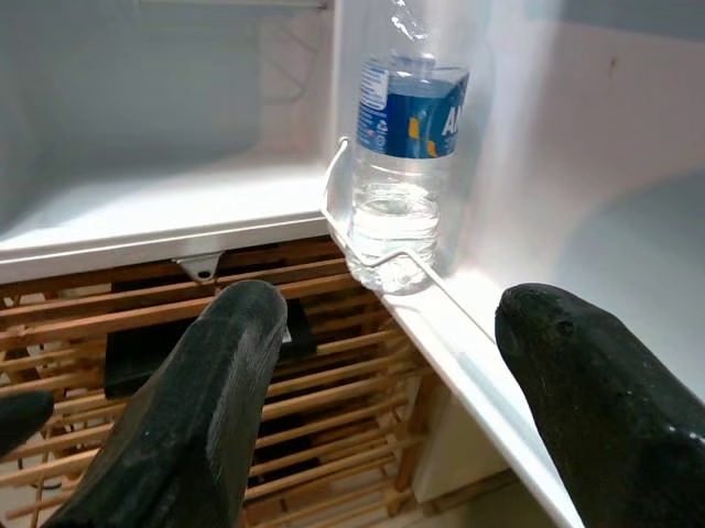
whether point (377, 455) is farther from the viewer than the bottle at (401, 165)
Yes.
From this vantage point, how far off is point (256, 407)?
0.082 m.
How long would a straight line from the bottle at (401, 165) to point (583, 375) be?
0.203 m.
Of point (502, 341) and point (583, 461), which lies nearer to the camera?
Point (583, 461).
